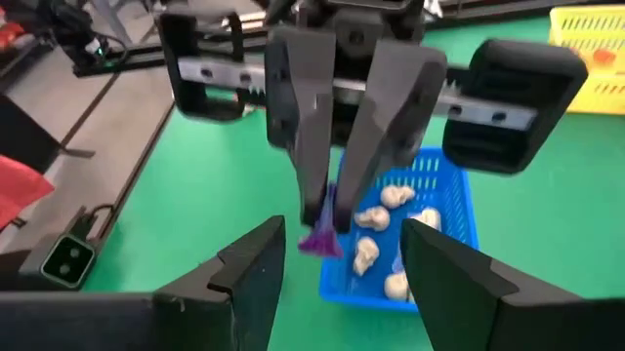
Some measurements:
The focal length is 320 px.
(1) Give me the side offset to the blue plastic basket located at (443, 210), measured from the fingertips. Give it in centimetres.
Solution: 11.3 right
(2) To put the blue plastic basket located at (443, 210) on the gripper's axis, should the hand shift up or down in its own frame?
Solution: down
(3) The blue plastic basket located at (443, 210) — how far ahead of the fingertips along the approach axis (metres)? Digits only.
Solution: 0.177
